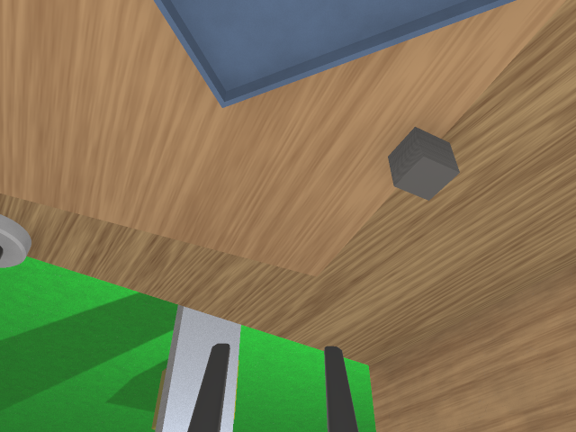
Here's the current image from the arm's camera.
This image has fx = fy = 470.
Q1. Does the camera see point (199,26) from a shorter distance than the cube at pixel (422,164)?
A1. yes

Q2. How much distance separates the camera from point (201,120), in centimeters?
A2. 43.3

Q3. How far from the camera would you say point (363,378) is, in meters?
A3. 2.625

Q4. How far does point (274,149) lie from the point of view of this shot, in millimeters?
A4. 460

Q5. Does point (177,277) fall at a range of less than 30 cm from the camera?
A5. no

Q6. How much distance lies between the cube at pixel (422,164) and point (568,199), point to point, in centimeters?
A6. 21.3

